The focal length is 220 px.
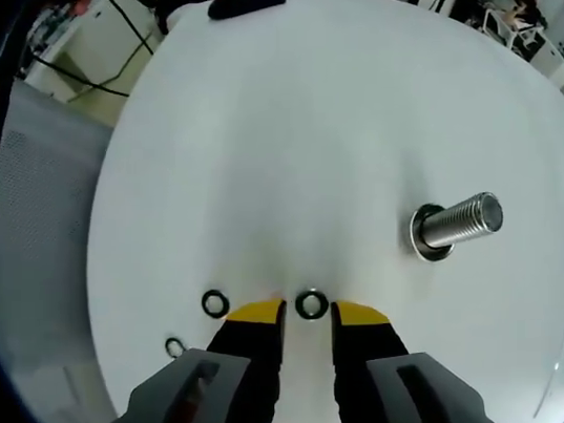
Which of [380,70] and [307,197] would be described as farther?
[380,70]

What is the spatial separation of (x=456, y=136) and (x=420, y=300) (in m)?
0.14

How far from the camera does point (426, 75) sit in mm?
160

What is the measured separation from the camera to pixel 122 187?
0.510 feet

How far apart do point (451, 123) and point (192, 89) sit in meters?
0.24

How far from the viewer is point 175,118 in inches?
6.54

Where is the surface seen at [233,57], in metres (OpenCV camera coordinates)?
(-0.051, -0.152, 0.180)

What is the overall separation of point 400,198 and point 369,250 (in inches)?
1.64

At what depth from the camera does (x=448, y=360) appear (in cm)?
10.1

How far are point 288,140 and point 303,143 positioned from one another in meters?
0.01

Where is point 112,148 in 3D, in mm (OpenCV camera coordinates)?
(-169, -60, 168)

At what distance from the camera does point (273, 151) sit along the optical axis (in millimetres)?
149

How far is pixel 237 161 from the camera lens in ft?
0.49

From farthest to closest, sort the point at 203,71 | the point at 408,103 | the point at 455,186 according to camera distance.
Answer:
the point at 203,71
the point at 408,103
the point at 455,186

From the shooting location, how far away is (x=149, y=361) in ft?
0.39

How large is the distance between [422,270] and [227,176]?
145mm

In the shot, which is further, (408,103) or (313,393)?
(408,103)

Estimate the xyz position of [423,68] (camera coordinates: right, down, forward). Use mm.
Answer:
(145, -150, 163)

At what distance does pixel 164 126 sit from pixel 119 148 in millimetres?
56

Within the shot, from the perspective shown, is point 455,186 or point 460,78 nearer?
point 455,186

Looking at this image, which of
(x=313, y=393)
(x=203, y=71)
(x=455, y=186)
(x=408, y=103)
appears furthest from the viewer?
(x=203, y=71)

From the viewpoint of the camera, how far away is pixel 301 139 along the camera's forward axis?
15.0 centimetres

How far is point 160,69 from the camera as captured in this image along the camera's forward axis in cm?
19.0
